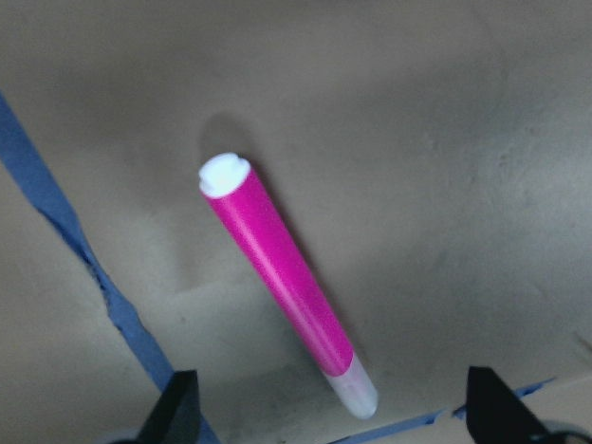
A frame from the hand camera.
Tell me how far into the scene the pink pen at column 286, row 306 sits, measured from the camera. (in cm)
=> Approx. 15 cm
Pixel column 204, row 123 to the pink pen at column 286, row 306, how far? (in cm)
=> Approx. 7 cm
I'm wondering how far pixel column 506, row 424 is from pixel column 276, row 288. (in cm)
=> Approx. 8 cm
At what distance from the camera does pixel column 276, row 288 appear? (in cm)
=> Approx. 14 cm
